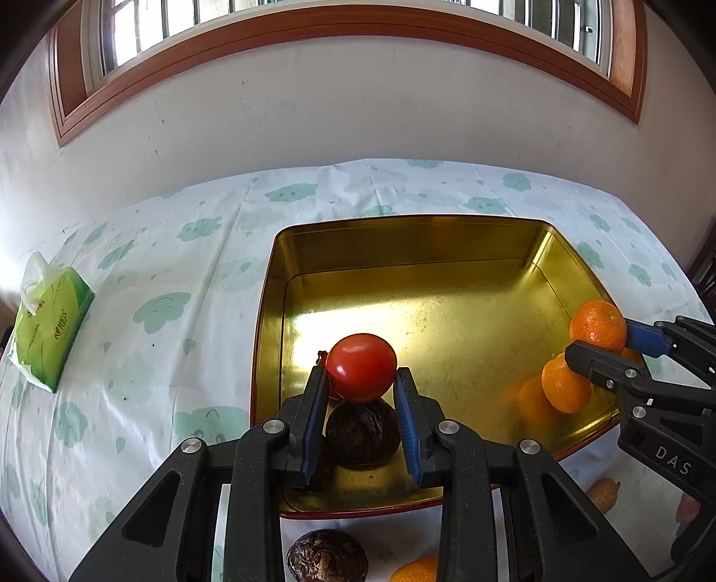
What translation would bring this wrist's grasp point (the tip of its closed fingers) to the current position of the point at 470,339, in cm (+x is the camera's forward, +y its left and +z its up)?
(5.3, -7.9, 0.9)

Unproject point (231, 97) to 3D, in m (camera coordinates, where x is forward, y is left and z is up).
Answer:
(0.362, 0.237, 0.381)

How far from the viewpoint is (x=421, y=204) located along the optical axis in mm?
301

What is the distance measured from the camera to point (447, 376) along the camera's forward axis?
0.166m

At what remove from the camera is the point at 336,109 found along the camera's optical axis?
41.1cm

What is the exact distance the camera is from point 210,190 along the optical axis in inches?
13.56

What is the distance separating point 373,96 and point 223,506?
0.573m

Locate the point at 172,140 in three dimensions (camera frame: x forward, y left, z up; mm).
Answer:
(395, 388, 337)

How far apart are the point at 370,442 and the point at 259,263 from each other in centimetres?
18.3

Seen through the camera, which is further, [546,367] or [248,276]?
[248,276]

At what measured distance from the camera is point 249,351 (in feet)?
0.589

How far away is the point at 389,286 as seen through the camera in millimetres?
215

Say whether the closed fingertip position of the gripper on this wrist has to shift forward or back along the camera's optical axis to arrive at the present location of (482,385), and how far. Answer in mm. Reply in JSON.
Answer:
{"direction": "forward", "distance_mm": 30}

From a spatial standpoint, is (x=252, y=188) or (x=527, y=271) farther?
(x=252, y=188)

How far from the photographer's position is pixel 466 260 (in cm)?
23.3

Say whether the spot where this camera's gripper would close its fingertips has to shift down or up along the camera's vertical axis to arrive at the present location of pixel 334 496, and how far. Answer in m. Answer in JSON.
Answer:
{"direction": "down", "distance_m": 0.068}

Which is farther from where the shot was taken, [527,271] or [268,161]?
[268,161]

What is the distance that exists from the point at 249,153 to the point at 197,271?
0.348m

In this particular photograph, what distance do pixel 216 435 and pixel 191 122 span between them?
0.557 meters

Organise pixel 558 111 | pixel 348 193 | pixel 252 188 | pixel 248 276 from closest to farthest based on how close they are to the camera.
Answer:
pixel 248 276 → pixel 348 193 → pixel 252 188 → pixel 558 111

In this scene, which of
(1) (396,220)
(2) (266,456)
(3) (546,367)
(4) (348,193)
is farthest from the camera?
(4) (348,193)

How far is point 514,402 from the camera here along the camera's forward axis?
0.151 metres

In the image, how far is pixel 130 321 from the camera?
0.195 meters

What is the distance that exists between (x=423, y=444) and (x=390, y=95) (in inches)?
20.89

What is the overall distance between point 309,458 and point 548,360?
7.26 inches

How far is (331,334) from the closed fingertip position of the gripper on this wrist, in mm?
62

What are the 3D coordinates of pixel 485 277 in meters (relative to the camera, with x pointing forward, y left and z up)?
(0.222, -0.109, 0.023)
